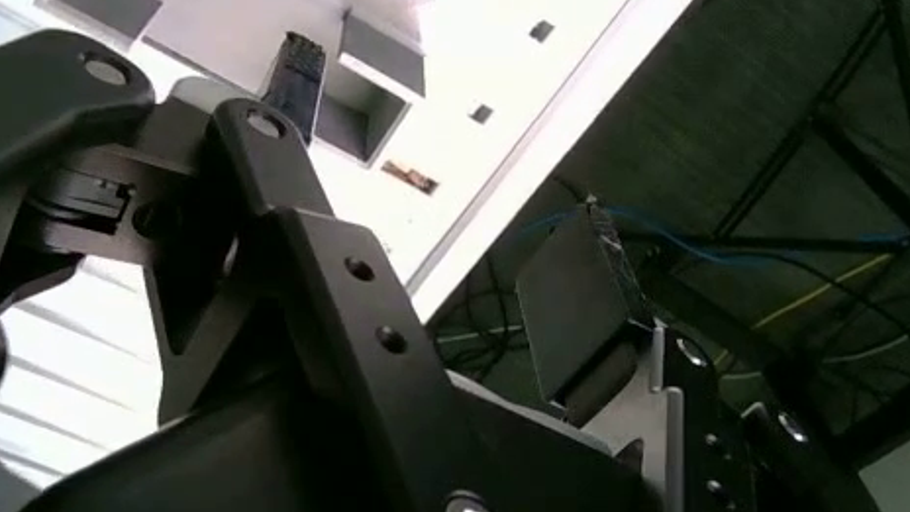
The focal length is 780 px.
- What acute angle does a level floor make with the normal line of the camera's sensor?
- About 53 degrees.
